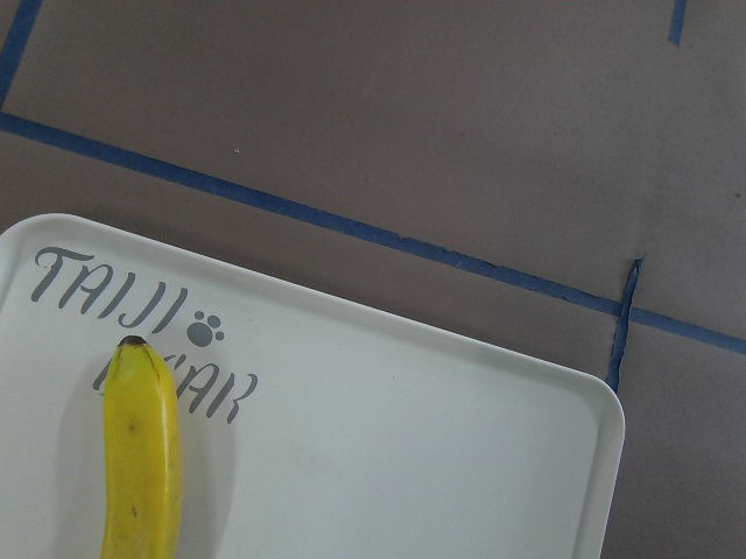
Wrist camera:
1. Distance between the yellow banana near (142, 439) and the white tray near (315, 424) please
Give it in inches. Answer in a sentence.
It comes to 3.7 inches.
